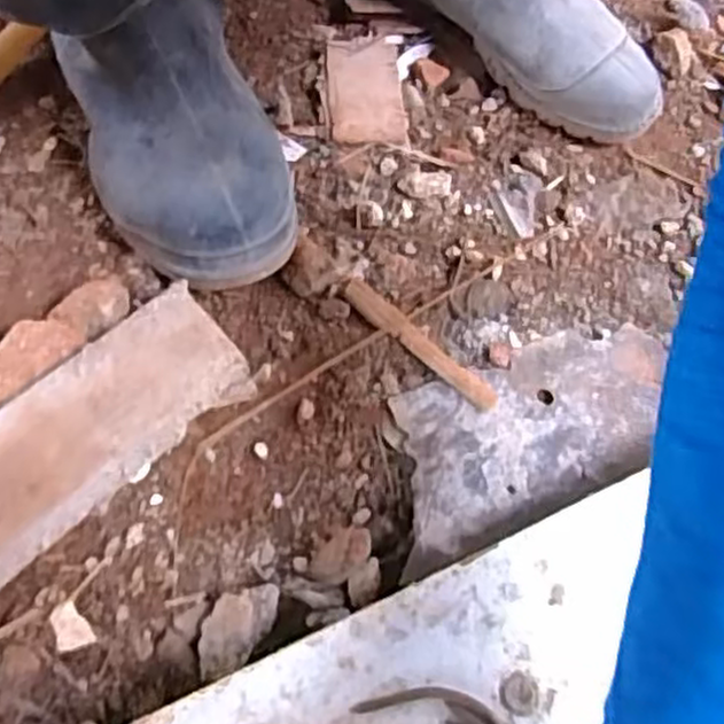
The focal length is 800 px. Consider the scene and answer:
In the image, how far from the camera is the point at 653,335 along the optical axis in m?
0.458

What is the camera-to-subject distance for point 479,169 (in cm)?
49.5

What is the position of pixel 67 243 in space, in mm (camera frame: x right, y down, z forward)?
(-167, -69, 443)

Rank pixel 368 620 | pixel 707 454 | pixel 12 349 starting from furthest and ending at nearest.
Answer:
pixel 12 349 > pixel 368 620 > pixel 707 454

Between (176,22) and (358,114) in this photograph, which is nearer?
(176,22)

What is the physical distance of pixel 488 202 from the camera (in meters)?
0.485

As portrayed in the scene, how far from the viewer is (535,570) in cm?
35.8

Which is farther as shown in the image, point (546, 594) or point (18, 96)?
point (18, 96)

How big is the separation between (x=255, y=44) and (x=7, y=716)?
40.2cm

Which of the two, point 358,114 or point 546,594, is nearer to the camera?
point 546,594

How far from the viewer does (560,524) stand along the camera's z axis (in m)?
0.367

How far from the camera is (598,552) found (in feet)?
1.184

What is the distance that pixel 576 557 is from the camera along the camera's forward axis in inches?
14.18

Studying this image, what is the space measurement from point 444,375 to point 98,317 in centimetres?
18.1

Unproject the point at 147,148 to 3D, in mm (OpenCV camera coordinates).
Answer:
(-117, -118, 417)

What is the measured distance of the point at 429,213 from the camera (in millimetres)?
475

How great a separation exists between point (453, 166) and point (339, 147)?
7.3cm

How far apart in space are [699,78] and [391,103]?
239 millimetres

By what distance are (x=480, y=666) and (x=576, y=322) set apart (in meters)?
0.193

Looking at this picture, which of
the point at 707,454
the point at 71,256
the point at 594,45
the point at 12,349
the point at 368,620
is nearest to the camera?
the point at 707,454

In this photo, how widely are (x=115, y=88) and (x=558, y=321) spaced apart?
0.280 m

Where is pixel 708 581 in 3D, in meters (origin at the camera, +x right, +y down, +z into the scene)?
(0.091, 0.054, 0.230)

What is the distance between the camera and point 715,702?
223 mm
